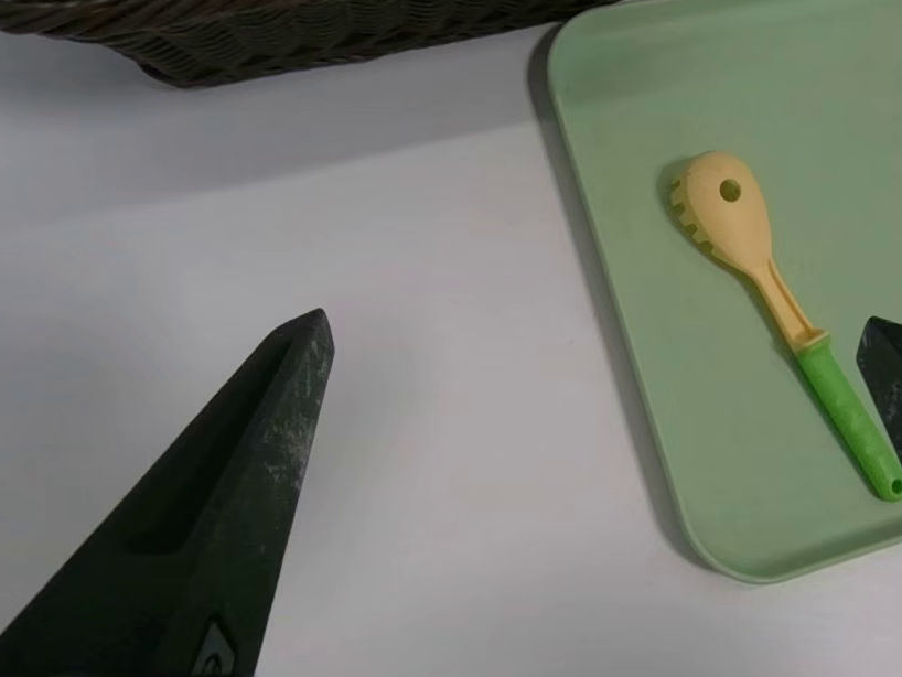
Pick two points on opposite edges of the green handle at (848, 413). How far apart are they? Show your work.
True size ≈ 7.6 cm
Edge pixels: (810, 345), (897, 500)
Size in pixels = √((897 − 810)² + (500 − 345)²) = 178 px
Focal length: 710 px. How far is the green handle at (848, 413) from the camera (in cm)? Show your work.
Distance from the camera = focal length × true size / size in pixels = 710 × 7.6 / 178 = 30.3 cm
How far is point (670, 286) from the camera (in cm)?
31.8
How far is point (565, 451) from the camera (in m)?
0.300
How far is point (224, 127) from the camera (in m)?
0.316
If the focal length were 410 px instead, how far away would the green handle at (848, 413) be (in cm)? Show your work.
Distance from the camera = focal length × true size / size in pixels = 410 × 7.6 / 178 = 17.5 cm
